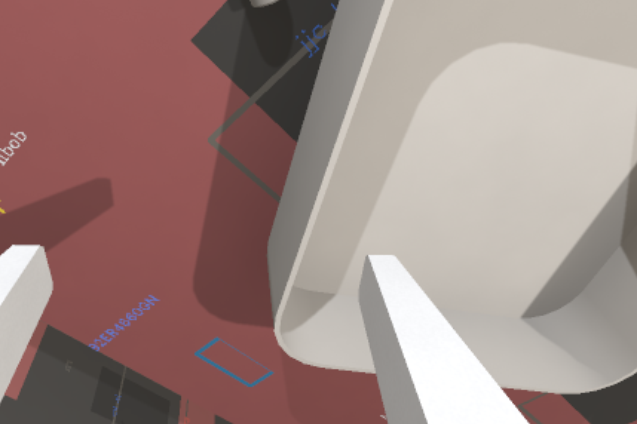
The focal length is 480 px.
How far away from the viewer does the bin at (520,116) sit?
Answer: 25.8 cm
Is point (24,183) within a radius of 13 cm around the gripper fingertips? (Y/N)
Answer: N
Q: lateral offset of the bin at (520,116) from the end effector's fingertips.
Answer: right by 15.7 cm
